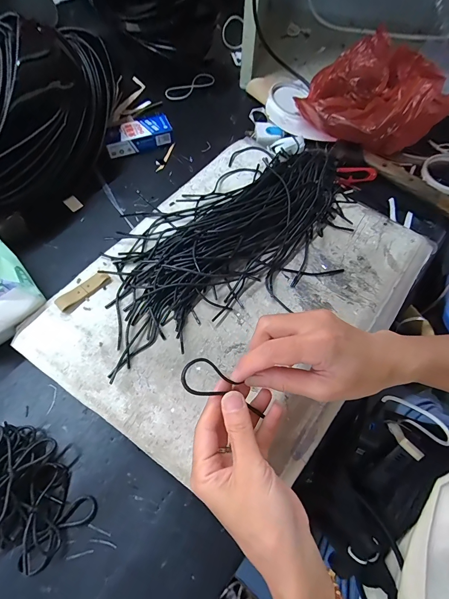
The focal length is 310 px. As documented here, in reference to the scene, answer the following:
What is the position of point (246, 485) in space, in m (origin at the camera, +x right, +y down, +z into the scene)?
(0.014, 0.123, 0.198)

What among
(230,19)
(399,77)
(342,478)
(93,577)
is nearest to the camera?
(93,577)

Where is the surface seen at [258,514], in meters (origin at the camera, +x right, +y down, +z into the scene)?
(0.022, 0.136, 0.189)

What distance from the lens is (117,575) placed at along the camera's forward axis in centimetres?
24.9

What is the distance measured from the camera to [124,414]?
11.29 inches

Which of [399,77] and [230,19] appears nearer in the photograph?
[399,77]

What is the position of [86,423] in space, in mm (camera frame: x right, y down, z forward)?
(-139, 124, 307)

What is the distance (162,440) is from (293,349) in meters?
0.154

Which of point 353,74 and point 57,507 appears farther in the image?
point 353,74

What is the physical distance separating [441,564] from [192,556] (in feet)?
0.652

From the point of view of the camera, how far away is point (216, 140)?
0.515m

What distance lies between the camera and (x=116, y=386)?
29.9cm

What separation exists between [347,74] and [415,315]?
40.3 centimetres

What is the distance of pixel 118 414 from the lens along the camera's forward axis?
11.30 inches

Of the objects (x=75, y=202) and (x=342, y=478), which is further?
(x=75, y=202)

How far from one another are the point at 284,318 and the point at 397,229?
0.266m

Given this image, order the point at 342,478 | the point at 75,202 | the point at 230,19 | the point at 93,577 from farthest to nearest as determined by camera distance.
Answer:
the point at 230,19 > the point at 75,202 > the point at 342,478 > the point at 93,577

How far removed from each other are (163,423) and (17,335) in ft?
0.588

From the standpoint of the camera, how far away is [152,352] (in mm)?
318

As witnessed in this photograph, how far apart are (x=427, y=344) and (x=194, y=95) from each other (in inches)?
22.09

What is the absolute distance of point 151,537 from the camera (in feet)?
0.853

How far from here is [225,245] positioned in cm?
35.1

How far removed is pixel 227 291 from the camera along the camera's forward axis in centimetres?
35.4
